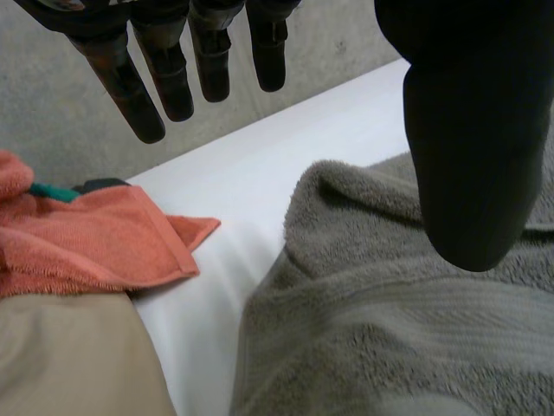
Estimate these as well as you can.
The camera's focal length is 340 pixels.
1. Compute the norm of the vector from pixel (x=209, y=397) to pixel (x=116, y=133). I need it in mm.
513 mm
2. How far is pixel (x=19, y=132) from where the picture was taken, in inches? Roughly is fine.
21 in
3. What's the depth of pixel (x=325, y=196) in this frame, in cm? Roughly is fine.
31 cm
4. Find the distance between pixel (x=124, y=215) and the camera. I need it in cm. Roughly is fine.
37 cm
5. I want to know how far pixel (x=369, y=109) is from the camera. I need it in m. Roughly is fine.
0.53 m
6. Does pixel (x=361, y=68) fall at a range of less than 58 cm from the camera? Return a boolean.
False
